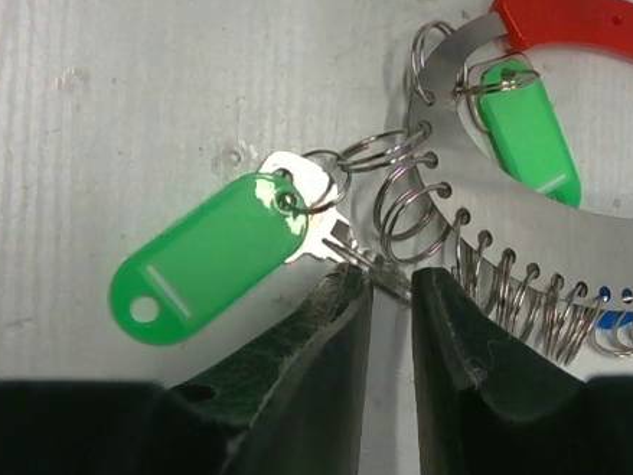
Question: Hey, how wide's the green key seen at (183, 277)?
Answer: About 2.2 cm

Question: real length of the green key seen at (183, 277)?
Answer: About 5.0 cm

